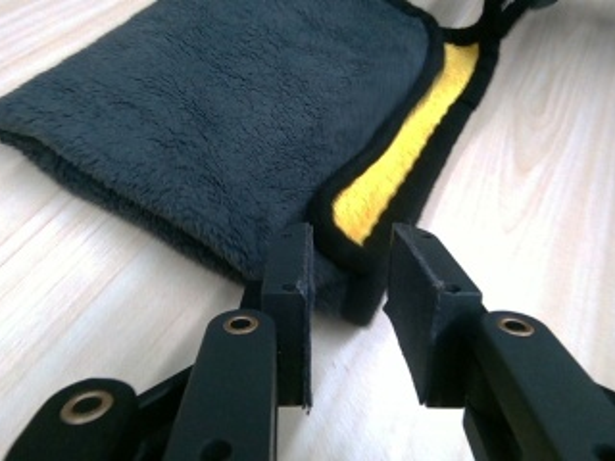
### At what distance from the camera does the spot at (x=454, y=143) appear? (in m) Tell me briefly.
The spot at (x=454, y=143) has a depth from the camera of 0.204 m.

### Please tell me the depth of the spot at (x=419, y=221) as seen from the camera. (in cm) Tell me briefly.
In camera coordinates, the spot at (x=419, y=221) has a depth of 18.1 cm.

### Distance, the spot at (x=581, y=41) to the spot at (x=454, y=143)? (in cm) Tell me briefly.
As the crow flies, the spot at (x=581, y=41) to the spot at (x=454, y=143) is 18.0 cm.

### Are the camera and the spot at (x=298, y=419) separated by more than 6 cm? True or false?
True.

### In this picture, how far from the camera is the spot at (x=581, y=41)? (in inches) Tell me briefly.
In this image, the depth of the spot at (x=581, y=41) is roughly 11.6 in.

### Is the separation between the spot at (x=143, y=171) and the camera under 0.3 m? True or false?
True.

